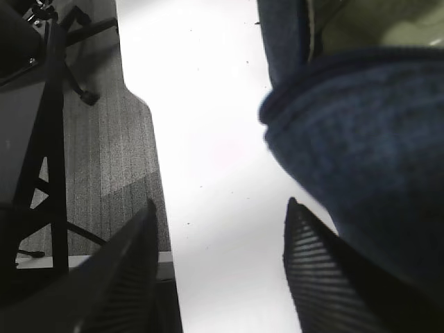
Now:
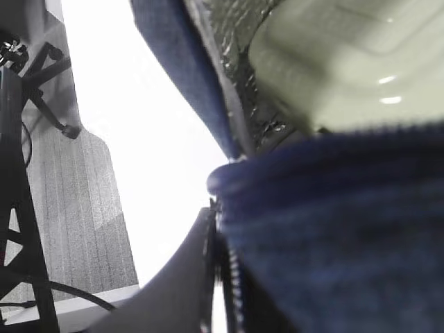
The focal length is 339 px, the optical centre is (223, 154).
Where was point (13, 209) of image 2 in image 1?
[45, 157]
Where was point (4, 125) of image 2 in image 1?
[48, 76]
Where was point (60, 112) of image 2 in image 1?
[81, 77]
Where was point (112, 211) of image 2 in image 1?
[120, 181]
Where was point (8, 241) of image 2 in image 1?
[36, 190]
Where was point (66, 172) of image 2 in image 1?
[79, 137]
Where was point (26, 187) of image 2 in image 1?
[60, 139]
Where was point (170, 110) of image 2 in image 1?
[215, 82]
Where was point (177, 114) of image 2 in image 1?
[222, 86]
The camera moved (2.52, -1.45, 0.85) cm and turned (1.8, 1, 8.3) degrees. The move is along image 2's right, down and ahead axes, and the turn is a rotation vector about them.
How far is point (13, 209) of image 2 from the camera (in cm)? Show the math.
Match in image 1: (45, 157)
Lens distortion: small
Without the rotation = (45, 157) rotated by (-1.8, -1, -8.3) degrees = (40, 194)
Parallax in x = 40 − 13 = 27 px
Pixels from centre = 40 − 223 = -183 px
Depth = (focal length × move right − pixels from centre × move ahead) ÷ parallax = (339 × 2.52 − (-183) × 0.85) ÷ 27 = (854.28 − (-155.55)) ÷ 27 = 1009.83 ÷ 27 = 37.4 cm
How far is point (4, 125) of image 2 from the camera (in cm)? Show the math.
Match in image 1: (48, 76)
Lens distortion: small
Without the rotation = (48, 76) rotated by (-1.8, -1, -8.3) degrees = (33, 113)
Parallax in x = 33 − 4 = 29 px
Pixels from centre = 33 − 223 = -190 px
Depth = (focal length × move right − pixels from centre × move ahead) ÷ parallax = (339 × 2.52 − (-190) × 0.85) ÷ 29 = (854.28 − (-161.5)) ÷ 29 = 1015.78 ÷ 29 = 35.0 cm
